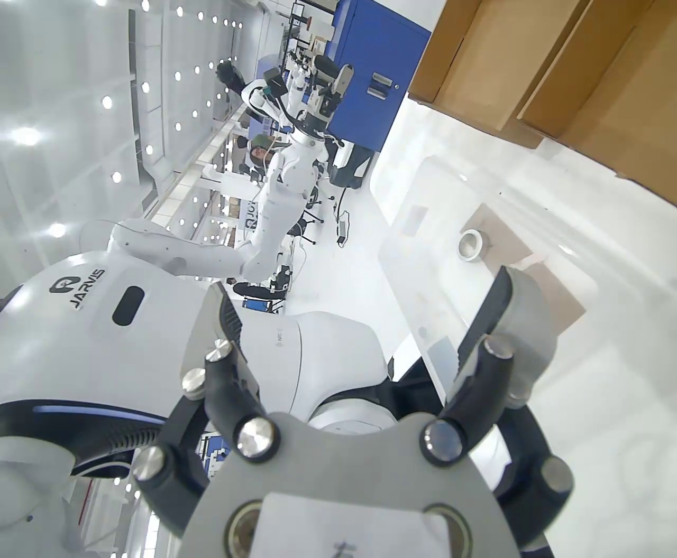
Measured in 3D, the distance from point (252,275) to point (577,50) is 0.765 m.
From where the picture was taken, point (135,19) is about 3.085 m away.
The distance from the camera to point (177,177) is 4.983 m.
